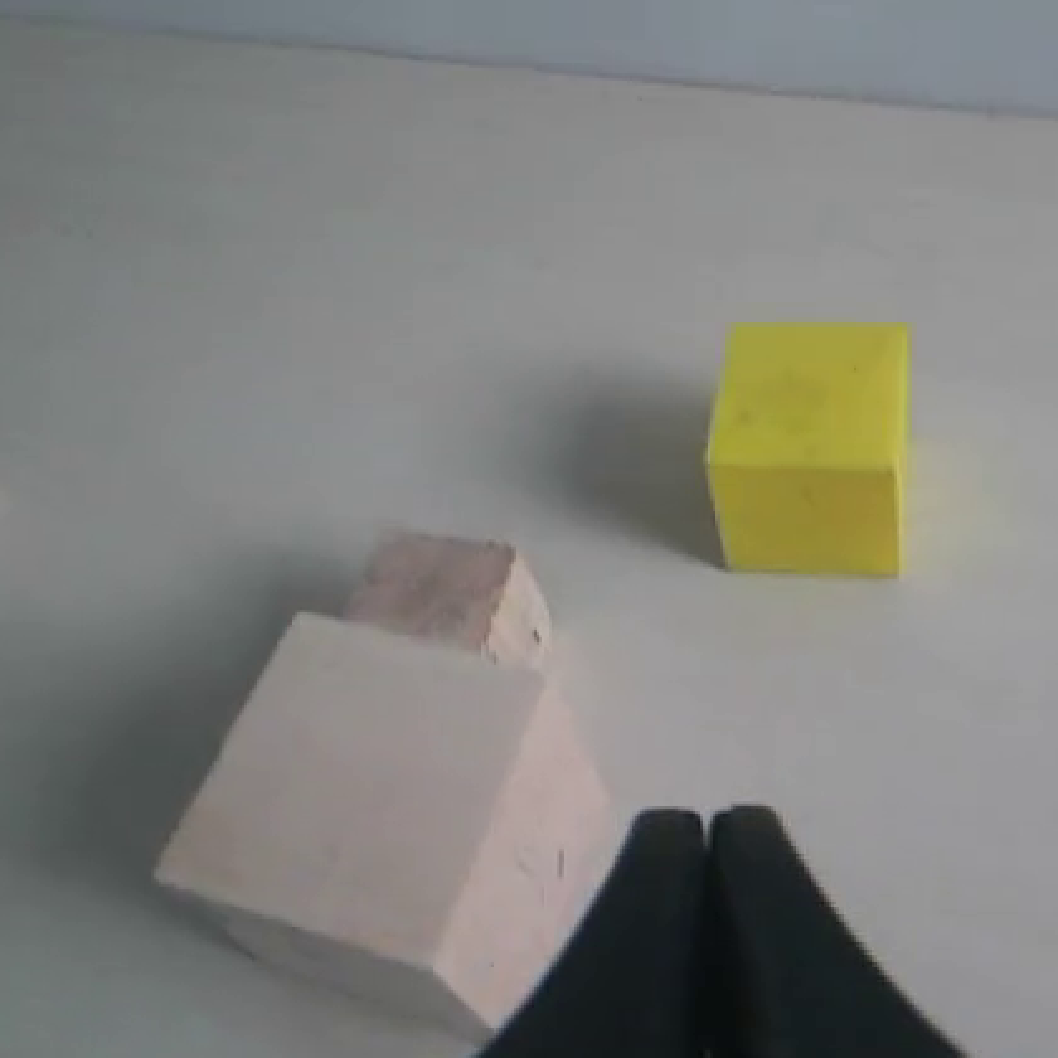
Give me the width of the bright yellow cube at (814, 447), please.
6.3 cm
Could you figure out which of the large pale wood cube at (374, 802) and the bright yellow cube at (814, 447) is farther away?
The bright yellow cube
What's the z-distance of the brownish grained cube at (449, 598) from the camera?
38.9 cm
Estimate the distance that separates the large pale wood cube at (374, 802) and the bright yellow cube at (814, 447).
16.9 cm
